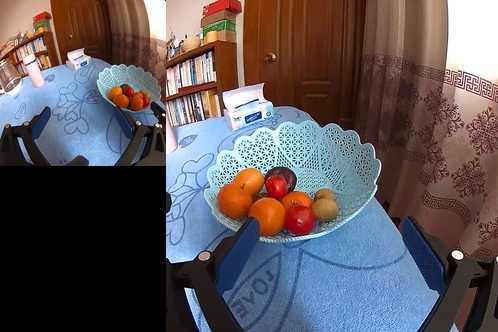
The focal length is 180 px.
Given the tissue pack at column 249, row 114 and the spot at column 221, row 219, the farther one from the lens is the tissue pack at column 249, row 114.
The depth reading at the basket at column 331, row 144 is 28.0cm.
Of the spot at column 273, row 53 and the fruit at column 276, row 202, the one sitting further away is the spot at column 273, row 53.
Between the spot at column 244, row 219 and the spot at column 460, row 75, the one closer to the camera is the spot at column 244, row 219.
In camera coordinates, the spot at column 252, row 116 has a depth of 41.8cm.
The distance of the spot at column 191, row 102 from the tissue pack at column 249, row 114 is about 96.5cm.
